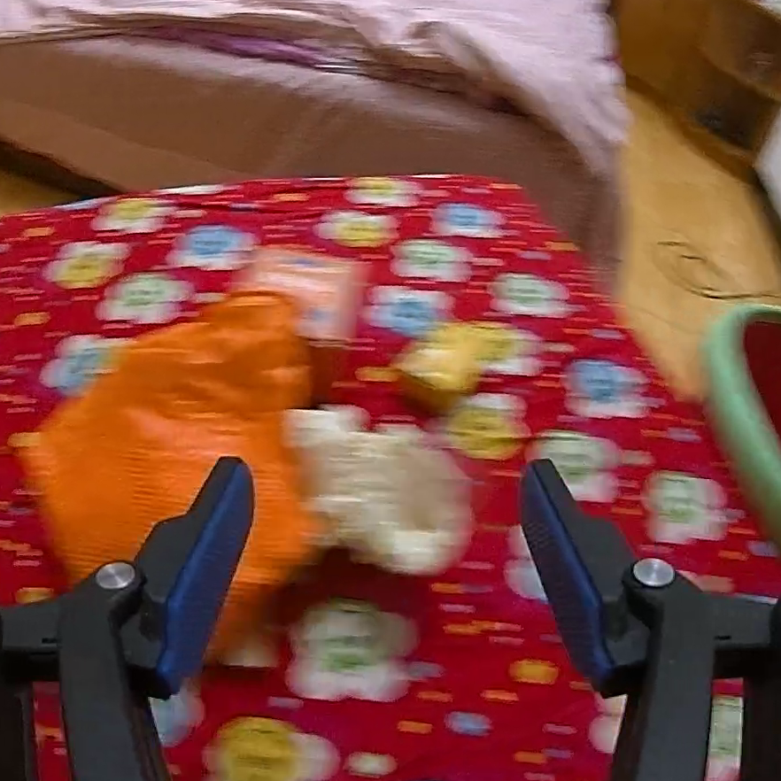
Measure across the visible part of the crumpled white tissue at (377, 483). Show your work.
True size ~ 4.5 cm
Opposite edges: (356, 559), (395, 425)
Size in pixels = sqrt((395 - 356)**2 + (559 - 425)**2) = 140 px
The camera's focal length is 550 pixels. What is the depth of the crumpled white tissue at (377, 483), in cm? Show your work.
Depth = focal length * true size / size in pixels = 550 * 4.5 / 140 = 17.7 cm
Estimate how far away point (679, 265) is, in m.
1.440
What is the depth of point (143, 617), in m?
0.065
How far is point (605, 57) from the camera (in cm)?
112.0
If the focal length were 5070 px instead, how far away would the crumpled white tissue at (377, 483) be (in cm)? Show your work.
Depth = focal length * true size / size in pixels = 5070 * 4.5 / 140 = 163.0 cm
